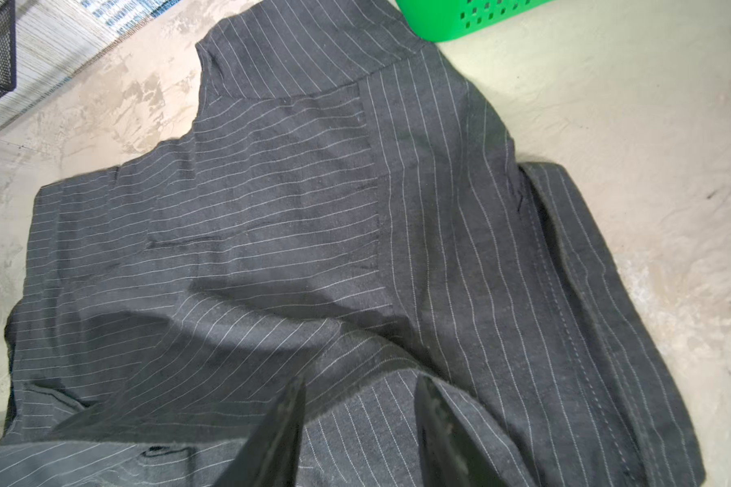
- If I'm looking through this camera, how far away is the striped cloth near (338, 240) in centimetres? Roughly is fine. Digits only.
= 23
- the green basket near (438, 19) less than 10 centimetres from the end effector fingertips
= No
- gripper axis vs the striped cloth near (338, 240): inside 0.9 centimetres?
= No
